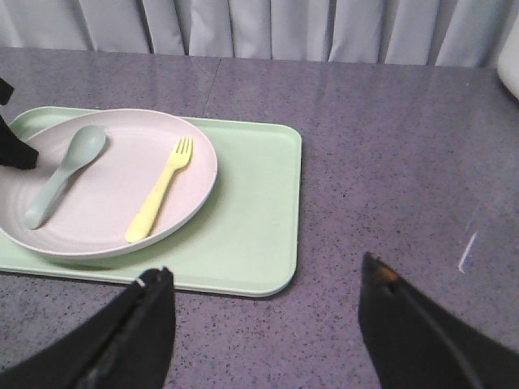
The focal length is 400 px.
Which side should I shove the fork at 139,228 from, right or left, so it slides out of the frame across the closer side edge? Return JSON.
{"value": "right"}

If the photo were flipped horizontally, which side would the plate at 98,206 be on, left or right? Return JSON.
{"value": "right"}

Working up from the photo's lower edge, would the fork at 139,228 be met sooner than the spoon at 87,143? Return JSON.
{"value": "yes"}

